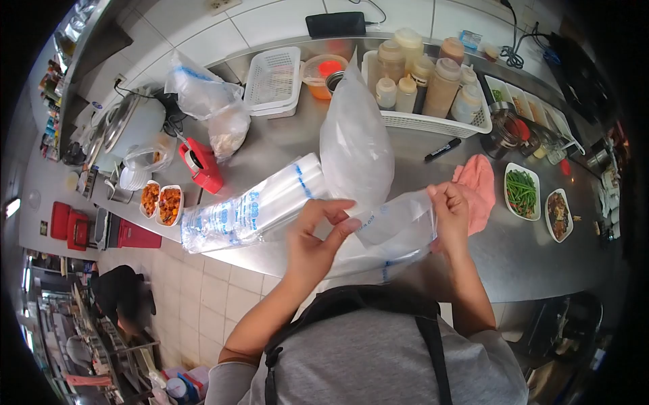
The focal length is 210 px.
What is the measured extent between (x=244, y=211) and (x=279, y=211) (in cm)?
8.6

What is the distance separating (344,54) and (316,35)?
0.374ft

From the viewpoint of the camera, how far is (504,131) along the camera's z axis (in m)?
0.339

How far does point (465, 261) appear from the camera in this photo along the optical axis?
272 millimetres

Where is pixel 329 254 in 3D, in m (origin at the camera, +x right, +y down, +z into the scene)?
(0.014, 0.053, 0.245)

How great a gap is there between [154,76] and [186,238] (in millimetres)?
879

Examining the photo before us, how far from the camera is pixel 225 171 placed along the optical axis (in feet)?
2.111

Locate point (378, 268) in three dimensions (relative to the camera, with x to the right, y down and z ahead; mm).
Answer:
(134, 129, 439)

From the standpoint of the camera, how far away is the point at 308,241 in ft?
0.786

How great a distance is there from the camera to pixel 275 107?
1.653 ft

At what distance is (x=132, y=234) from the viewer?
1.343m

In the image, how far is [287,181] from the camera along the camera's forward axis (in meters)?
0.522

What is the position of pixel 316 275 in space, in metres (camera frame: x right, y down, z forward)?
(-0.002, 0.080, 0.247)

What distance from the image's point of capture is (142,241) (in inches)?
57.57

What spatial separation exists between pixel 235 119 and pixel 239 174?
238 millimetres

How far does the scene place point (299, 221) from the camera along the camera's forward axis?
0.240 meters

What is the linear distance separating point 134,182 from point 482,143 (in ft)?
4.308
